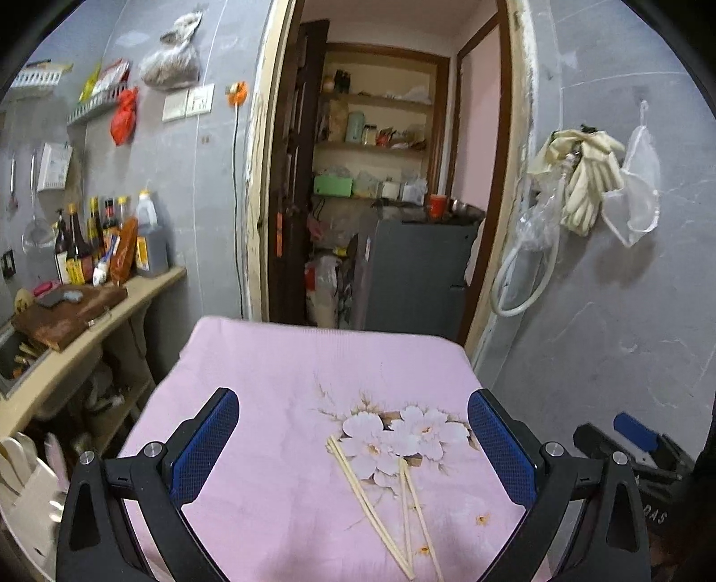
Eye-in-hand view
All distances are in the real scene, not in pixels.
What's the spatial distance between the point at <210, 444> and the point at <388, 425>? Use a full sentence. -> The point at <210, 444> and the point at <388, 425> sit about 0.285 meters from each other.
What's the spatial distance between the point at <422, 98> and the point at <421, 103>? Use a full sentence. -> The point at <422, 98> and the point at <421, 103> sit about 0.043 meters from each other.
What's the spatial distance between the point at <473, 128> and the point at <223, 366>? Use a full sentence. -> The point at <473, 128> and the point at <223, 366> sit about 1.604 meters from each other.
